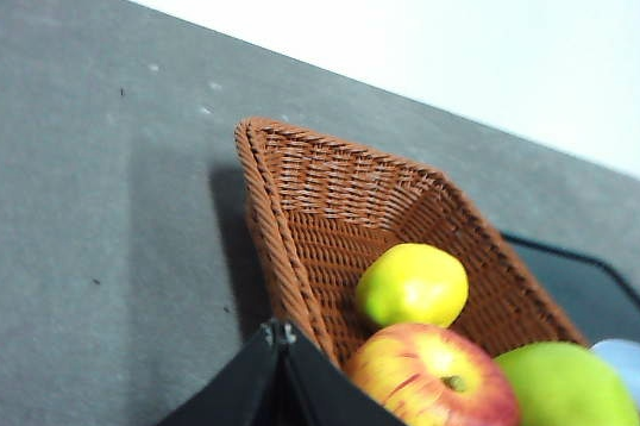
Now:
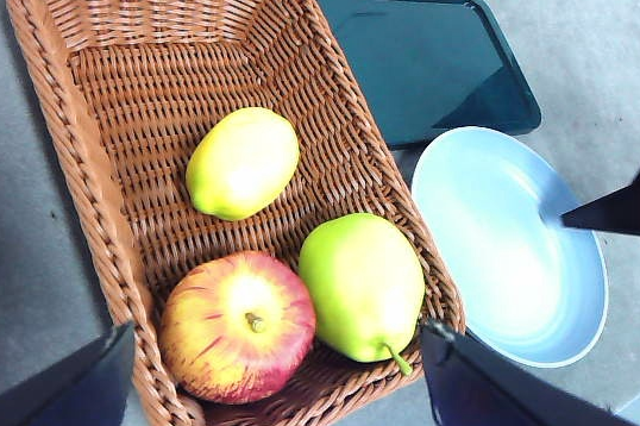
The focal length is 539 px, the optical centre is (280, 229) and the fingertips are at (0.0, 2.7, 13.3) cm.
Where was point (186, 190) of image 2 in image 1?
[351, 313]
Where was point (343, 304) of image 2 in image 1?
[547, 405]
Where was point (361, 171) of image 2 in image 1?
[531, 329]
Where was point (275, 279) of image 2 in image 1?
[469, 349]
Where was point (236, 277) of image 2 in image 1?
[428, 335]
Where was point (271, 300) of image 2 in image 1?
[468, 367]
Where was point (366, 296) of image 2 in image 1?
[577, 398]
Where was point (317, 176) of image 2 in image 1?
[479, 339]
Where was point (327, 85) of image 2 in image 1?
[486, 256]
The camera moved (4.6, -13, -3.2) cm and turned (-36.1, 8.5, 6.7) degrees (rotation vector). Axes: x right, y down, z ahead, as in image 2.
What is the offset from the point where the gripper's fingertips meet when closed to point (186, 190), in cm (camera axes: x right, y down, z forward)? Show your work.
In image 1: (351, 313)
Lens distortion: small
Without the rotation = (351, 313) rotated by (36.1, -8.5, -6.7) degrees = (260, -53)
Shift in y = -53 - 190 = -243 px
Pixels from centre = -53 - 229 = -282 px
Depth = (focal length · move down - pixels from centre · move ahead) / shift = (539 · (-13) - (-282) · (-3.2)) / (-243) = (-7007 - 902.4) / (-243) = -7909.4 / (-243) = 32.5 cm
Right of the camera = (x - centre x) · depth / focal length = (186 - 280) · 32.5 / 539 = -5.7 cm
Down from the camera = (y - centre y) · depth / focal length = (190 - 229) · 32.5 / 539 = -2.4 cm
From the fingertips = (right, down, depth) - fingertips = (-5.7, -2.4, 32.5) - (0.0, 2.7, 13.3) = (-5.7, -5.1, 19.2) cm
Between the fingers? no
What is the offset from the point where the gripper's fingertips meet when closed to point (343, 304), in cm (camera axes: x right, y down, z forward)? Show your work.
In image 1: (547, 405)
Lens distortion: small
Without the rotation = (547, 405) rotated by (36.1, -8.5, -6.7) degrees = (453, 27)
Shift in y = 27 - 304 = -277 px
Pixels from centre = 27 - 229 = -202 px
Depth = (focal length · move down - pixels from centre · move ahead) / shift = (539 · (-13) - (-202) · (-3.2)) / (-277) = (-7007 - 646.4) / (-277) = -7653.4 / (-277) = 27.6 cm
Right of the camera = (x - centre x) · depth / focal length = (343 - 280) · 27.6 / 539 = 3.2 cm
Down from the camera = (y - centre y) · depth / focal length = (304 - 229) · 27.6 / 539 = 3.8 cm
From the fingertips = (right, down, depth) - fingertips = (3.2, 3.8, 27.6) - (0.0, 2.7, 13.3) = (3.2, 1.1, 14.3) cm
Between the fingers? no
